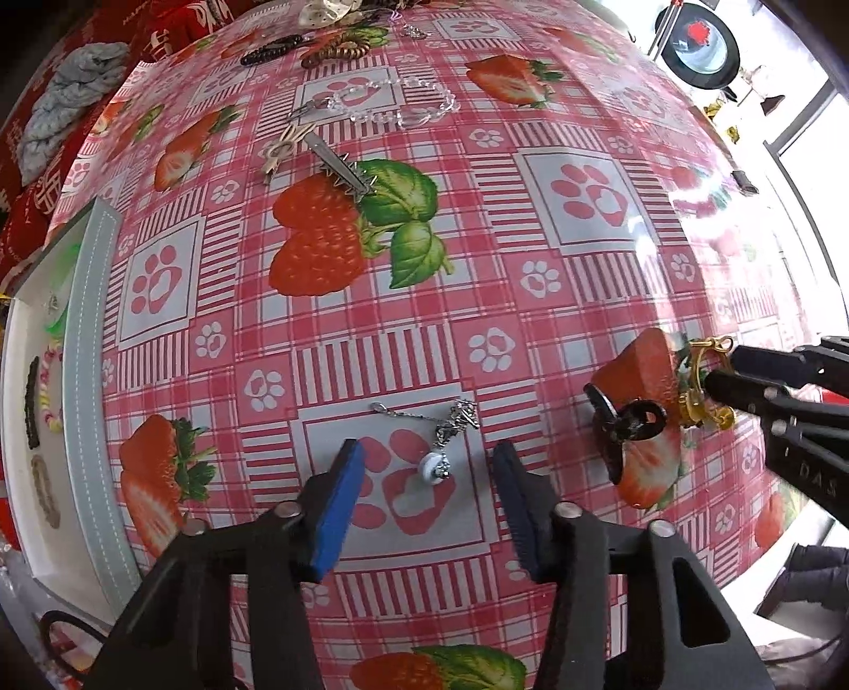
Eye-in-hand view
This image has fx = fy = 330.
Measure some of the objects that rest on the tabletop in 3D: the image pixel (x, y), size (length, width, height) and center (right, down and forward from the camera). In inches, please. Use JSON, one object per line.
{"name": "black hair clip", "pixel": [640, 419], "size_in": [1.7, 1.0, 0.8], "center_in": [3.2, 1.2, 4.4]}

